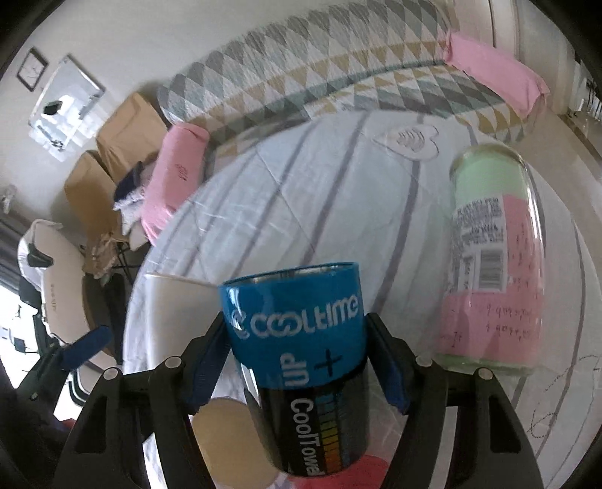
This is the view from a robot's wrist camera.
does the spot at <186, 233> exceed 130 mm in distance from the camera
(Y/N)
Answer:
Y.
At which pixel can you see the inverted blue can, and how far away, in mm?
Answer:
<301, 361>, 72 mm
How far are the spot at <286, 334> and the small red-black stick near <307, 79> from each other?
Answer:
This image doesn't seem to have a small red-black stick in it.
Tell me how much more distant the spot at <353, 255> is than the spot at <240, 352>.
Answer:
I'd say 90 mm.
